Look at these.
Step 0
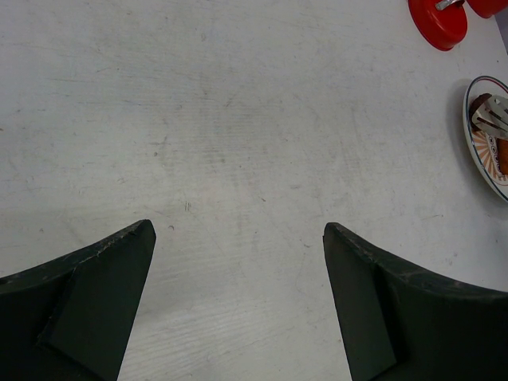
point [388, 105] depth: 377 mm
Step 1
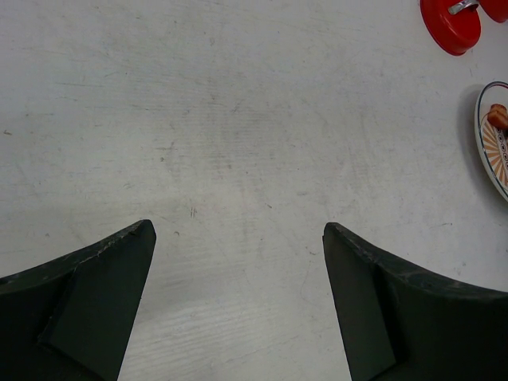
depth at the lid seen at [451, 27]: 432 mm
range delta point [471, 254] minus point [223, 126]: 120 mm
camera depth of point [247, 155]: 265 mm
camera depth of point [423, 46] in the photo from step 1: 430 mm
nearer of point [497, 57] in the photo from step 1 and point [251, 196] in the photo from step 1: Point [251, 196] in the photo from step 1
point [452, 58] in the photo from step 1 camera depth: 460 mm
